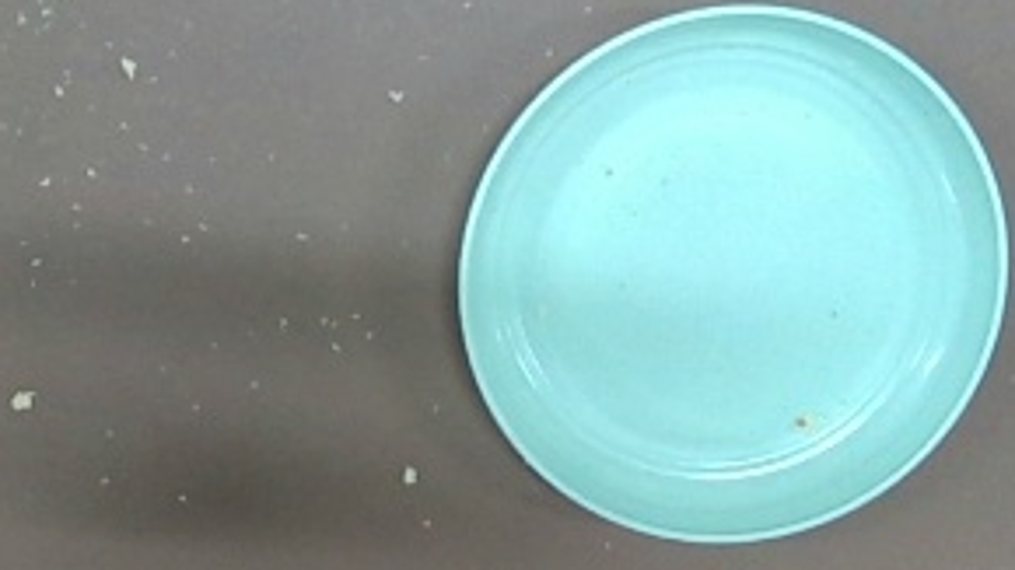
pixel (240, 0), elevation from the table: 0.0 centimeters
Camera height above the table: 50.4 centimeters
